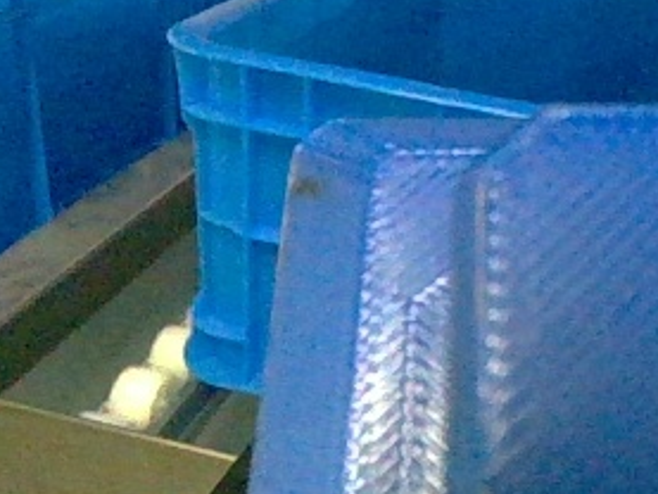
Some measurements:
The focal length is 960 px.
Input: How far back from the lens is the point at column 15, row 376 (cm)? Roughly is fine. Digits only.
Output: 49
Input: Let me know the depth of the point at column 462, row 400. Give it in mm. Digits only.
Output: 73
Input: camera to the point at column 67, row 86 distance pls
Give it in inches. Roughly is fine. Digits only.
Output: 23
